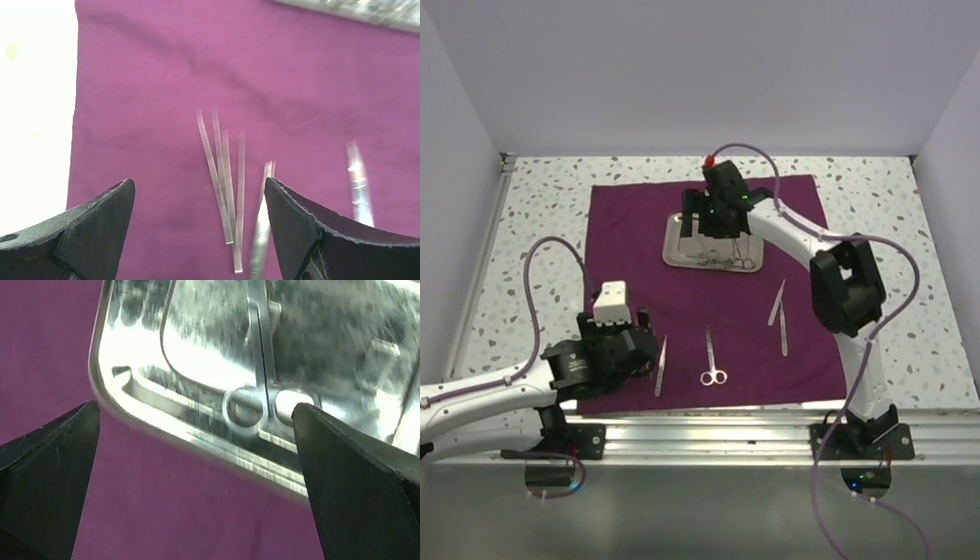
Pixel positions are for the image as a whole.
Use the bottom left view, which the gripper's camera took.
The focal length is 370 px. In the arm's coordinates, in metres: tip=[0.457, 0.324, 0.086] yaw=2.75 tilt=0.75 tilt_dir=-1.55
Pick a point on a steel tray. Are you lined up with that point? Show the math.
Steel tray: pixel (109, 323)
Going straight down, the gripper lands at: (234, 378)
Error right in the picture ≈ -0.076 m
Error up in the picture ≈ 0.028 m
Picture right, in the arm's axes = (cos(yaw), sin(yaw)) = (cos(2.75), sin(2.75)) = (-0.924, 0.382)
Picture up, in the arm's axes = (-sin(yaw), cos(yaw)) = (-0.382, -0.924)
Move = error right × picture right + error up × picture up = -0.076 × (-0.924, 0.382) + 0.028 × (-0.382, -0.924) = (0.060, -0.055) m
New position = tip + move = (0.457, 0.324) + (0.060, -0.055) = (0.517, 0.269) m
Distance to move = √(0.060² + (-0.055)²) = 0.081 m
Lined up (within 0.02 m)? 0.081 ≥ 0.02, so no
